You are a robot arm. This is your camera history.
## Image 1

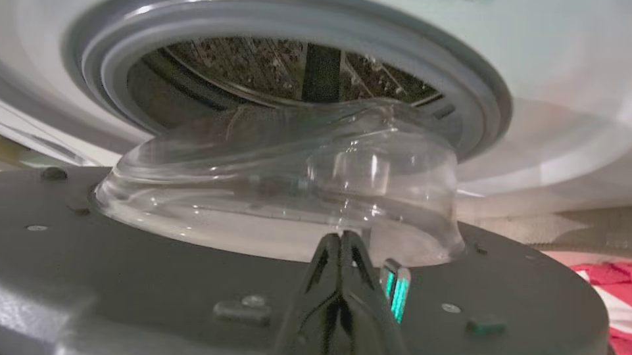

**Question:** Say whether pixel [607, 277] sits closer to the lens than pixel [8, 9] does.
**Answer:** No.

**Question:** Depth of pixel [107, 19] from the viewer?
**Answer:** 17.4 cm from the camera.

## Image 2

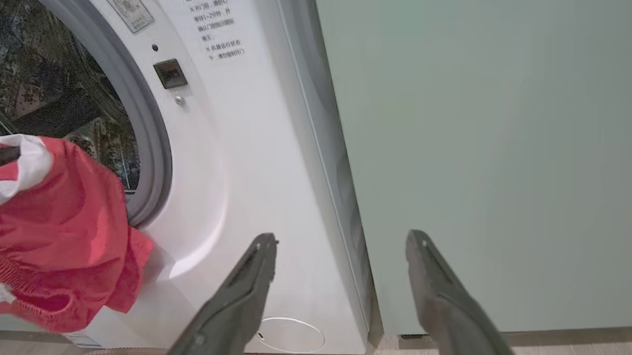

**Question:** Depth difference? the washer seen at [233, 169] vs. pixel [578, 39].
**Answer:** Roughly 10.5 cm.

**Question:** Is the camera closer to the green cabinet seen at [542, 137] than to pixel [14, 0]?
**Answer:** Yes.

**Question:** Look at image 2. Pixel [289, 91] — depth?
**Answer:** Around 26.7 cm.

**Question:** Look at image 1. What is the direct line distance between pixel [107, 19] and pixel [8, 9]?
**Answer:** roughly 5.5 cm

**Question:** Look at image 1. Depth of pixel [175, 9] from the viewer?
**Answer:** The camera is 15.8 cm from pixel [175, 9].

